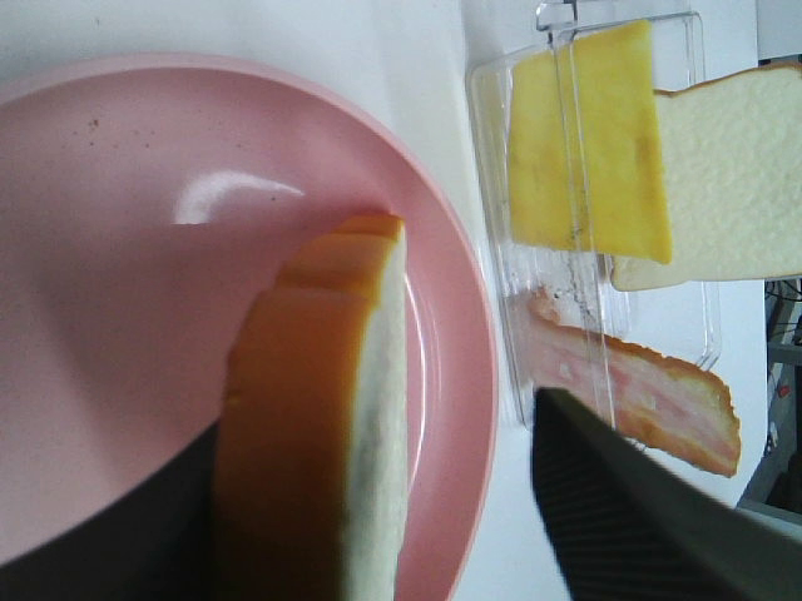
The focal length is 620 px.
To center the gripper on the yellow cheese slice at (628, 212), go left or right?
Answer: right
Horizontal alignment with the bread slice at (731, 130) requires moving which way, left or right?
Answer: right
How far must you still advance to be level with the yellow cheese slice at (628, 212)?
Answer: about 11.2 cm
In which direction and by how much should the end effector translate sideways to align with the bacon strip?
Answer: right: 10.5 cm
